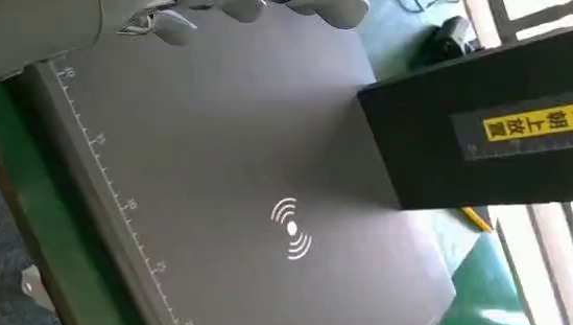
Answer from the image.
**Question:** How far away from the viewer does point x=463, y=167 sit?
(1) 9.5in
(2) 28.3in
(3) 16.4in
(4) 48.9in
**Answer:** 3

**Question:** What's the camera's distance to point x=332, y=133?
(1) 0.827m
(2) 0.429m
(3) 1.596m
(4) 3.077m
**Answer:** 2

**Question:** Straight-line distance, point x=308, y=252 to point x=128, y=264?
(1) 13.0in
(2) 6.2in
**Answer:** 2

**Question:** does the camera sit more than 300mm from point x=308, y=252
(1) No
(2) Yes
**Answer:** 2

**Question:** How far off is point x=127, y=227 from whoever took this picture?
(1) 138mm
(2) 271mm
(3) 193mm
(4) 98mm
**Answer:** 2

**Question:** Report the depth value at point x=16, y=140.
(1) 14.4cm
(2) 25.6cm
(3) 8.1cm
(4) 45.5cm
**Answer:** 2

